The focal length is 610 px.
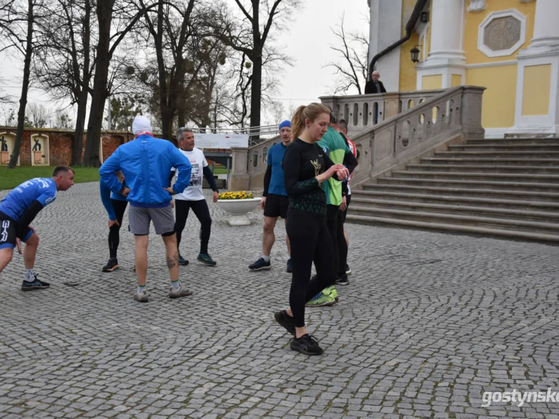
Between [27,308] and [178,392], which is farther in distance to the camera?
[27,308]

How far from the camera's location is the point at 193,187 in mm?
7801

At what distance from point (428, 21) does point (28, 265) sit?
18881 mm

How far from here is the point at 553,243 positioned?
974cm

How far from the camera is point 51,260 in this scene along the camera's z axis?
8227 mm

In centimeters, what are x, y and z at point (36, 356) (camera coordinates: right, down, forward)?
(-176, 107, 442)

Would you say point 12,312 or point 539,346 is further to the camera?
point 12,312

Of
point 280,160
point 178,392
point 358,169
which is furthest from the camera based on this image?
point 358,169

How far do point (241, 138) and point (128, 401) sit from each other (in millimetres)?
16968

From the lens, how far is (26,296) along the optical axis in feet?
20.5

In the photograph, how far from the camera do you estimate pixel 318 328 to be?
515 cm

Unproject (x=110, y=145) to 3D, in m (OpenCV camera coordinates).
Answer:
(-14.00, -5.28, 50.30)

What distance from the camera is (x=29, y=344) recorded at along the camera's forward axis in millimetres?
4680

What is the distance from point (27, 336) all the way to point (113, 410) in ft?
5.68

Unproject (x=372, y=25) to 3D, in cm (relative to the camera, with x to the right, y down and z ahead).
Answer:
(415, -817, 2683)

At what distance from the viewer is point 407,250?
9192mm

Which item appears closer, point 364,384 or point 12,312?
point 364,384

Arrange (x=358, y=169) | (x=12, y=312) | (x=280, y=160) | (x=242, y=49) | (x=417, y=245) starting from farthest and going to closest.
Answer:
(x=242, y=49), (x=358, y=169), (x=417, y=245), (x=280, y=160), (x=12, y=312)

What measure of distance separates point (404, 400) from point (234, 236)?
7.23 metres

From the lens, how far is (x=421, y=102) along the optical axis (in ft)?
48.9

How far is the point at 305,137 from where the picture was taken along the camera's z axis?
4.41 metres

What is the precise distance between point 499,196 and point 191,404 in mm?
9619

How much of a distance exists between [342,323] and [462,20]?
16.2m
